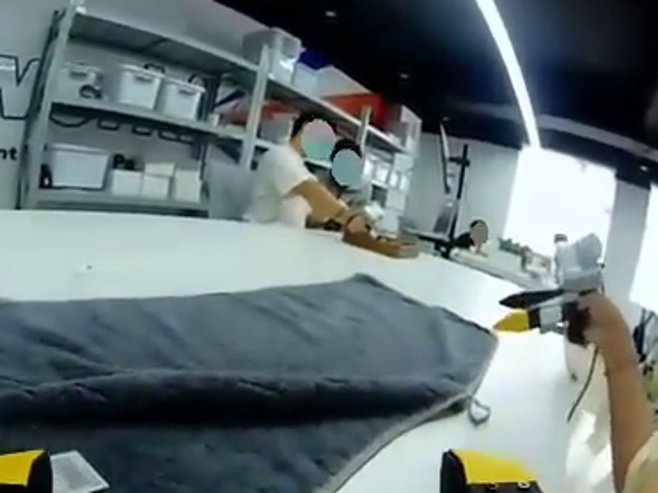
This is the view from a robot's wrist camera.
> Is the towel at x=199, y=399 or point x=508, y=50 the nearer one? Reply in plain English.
Looking at the towel at x=199, y=399 and point x=508, y=50, the camera sits closer to the towel at x=199, y=399.
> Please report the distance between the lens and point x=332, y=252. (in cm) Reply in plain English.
Point x=332, y=252 appears at a camera distance of 114.0 cm.
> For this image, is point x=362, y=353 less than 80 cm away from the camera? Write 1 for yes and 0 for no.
1
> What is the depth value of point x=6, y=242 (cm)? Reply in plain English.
From the viewpoint of this photo, point x=6, y=242 is 46.5 cm away.
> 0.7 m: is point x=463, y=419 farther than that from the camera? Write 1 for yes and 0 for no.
0
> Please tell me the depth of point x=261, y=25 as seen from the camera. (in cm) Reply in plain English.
Point x=261, y=25 is at a depth of 329.4 cm.
